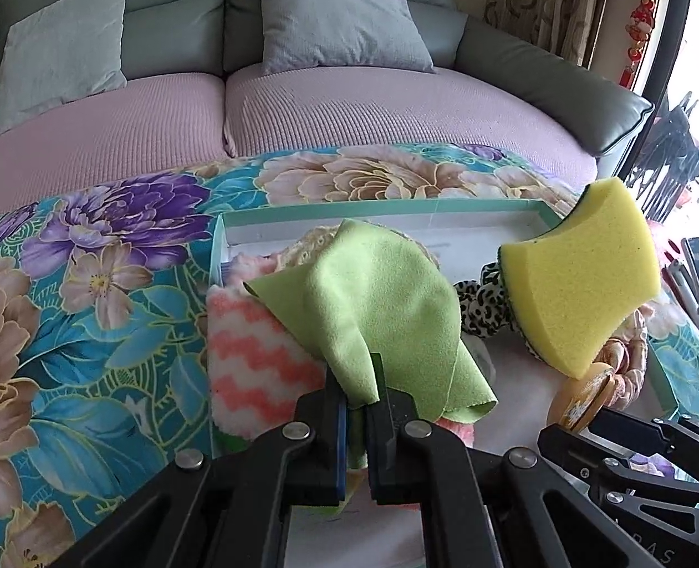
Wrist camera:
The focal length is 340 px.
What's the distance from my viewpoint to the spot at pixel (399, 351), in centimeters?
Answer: About 12.0cm.
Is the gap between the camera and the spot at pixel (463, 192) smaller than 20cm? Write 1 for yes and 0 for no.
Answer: 0
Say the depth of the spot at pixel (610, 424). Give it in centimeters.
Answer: 14.2cm or so.
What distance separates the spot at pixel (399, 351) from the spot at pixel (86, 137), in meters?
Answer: Close to 0.533m.
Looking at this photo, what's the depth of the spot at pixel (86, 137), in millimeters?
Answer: About 361mm from the camera.
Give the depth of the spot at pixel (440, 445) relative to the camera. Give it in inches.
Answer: 2.7in.
